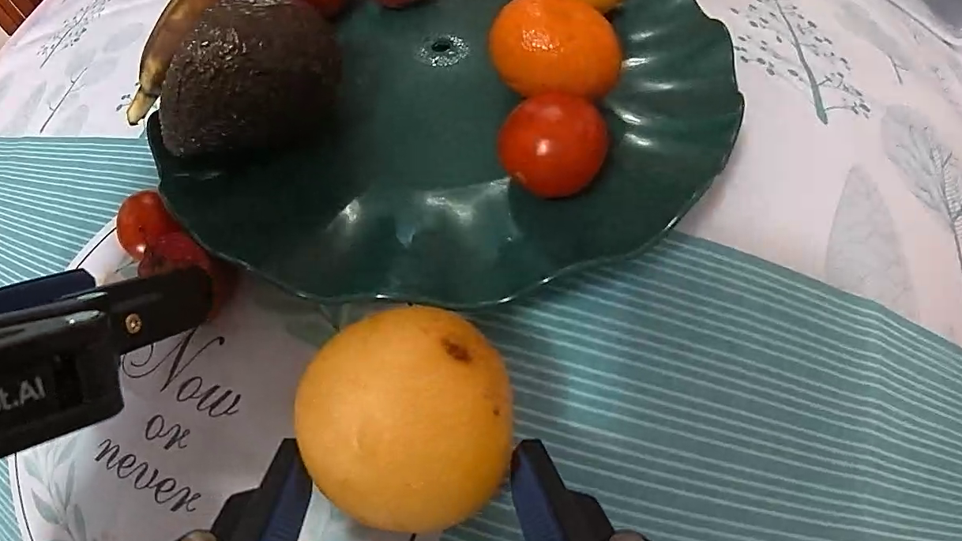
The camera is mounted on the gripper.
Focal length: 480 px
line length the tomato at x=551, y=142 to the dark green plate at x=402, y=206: 0.054 m
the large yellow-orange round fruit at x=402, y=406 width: 0.047 m
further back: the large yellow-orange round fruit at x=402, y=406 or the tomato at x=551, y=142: the tomato
